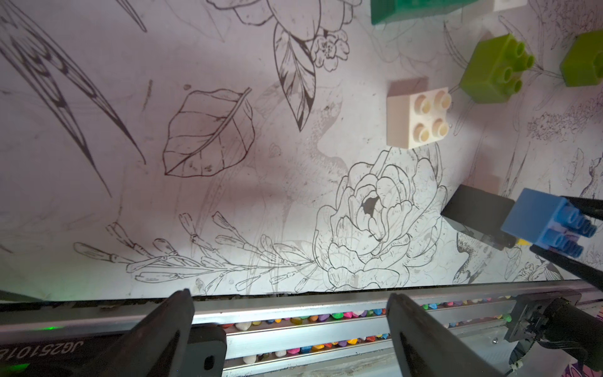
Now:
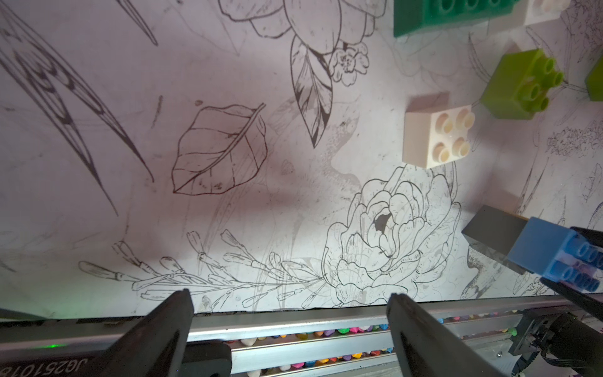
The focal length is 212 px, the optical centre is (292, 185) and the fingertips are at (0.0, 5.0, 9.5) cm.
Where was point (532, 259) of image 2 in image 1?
[525, 228]
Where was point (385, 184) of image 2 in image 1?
[371, 167]
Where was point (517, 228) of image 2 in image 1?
[507, 207]
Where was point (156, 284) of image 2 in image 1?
[150, 266]
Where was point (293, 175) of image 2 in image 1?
[281, 158]
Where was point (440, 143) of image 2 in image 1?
[420, 123]
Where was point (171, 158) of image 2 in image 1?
[162, 140]
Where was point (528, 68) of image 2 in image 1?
[500, 52]
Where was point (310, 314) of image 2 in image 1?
[304, 299]
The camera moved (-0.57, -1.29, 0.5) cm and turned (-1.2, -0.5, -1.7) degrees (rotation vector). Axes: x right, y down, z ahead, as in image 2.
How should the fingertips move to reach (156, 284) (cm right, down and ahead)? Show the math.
Match in image 1: (150, 266)
Lens distortion: small
Corrected for the turn = (150, 266) rotated by (1.2, 0.5, 1.7) degrees = (151, 256)
Disparity in y = 256 - 284 = -28 px
Pixels from centre = 256 - 185 = 71 px
Depth = (focal length · move down - pixels from centre · move ahead) / disparity = (212 · (-1.29) - 71 · 0.5) / (-28) = (-273.48 - 35.5) / (-28) = -308.98 / (-28) = 11.0 cm
Right of the camera ≈ -7.1 cm
Down from the camera ≈ 4.8 cm
Offset = (right, down, depth) - fingertips = (-7.1, 4.8, 11.0) - (0.0, 5.0, 9.5) = (-7.1, -0.2, 1.5) cm
Between the fingers? no
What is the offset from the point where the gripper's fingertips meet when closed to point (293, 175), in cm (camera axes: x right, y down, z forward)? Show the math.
Match in image 1: (281, 158)
Lens distortion: small, but non-square pixels can throw off triangulation
Estimated depth ≈ 12.4 cm
Right of the camera = (x - centre x) · depth / focal length = (293 - 292) · 12.4 / 212 = 0.1 cm
Down from the camera = (y - centre y) · depth / focal length = (175 - 185) · 12.4 / 212 = -0.6 cm
Offset = (right, down, depth) - fingertips = (0.1, -0.6, 12.4) - (0.0, 5.0, 9.5) = (0.1, -5.6, 2.9) cm
Between the fingers? no
